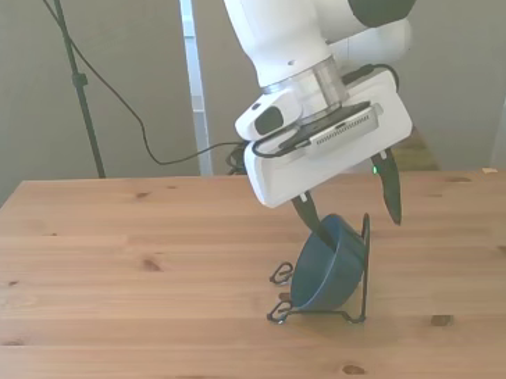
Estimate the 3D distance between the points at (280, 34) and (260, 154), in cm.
12.7
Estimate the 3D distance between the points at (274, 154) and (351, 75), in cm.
12.6
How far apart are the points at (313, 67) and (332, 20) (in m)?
0.07
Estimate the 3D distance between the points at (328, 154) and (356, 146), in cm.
3.5
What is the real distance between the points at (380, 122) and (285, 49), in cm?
14.4
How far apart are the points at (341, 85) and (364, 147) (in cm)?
7.9
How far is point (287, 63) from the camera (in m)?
0.56
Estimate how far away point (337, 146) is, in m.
0.62
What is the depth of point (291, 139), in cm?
60.3
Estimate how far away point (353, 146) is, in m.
0.62
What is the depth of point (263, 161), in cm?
60.0
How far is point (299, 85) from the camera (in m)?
0.57
